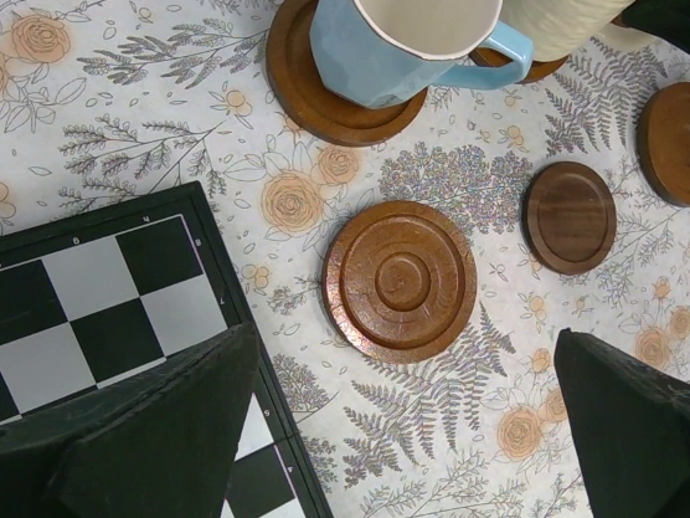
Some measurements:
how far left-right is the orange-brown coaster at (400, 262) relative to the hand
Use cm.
Left by 0.9 cm
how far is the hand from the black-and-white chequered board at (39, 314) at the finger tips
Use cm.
22.6 cm
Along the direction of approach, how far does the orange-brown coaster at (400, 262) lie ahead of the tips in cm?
16.0 cm
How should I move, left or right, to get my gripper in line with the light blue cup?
Right
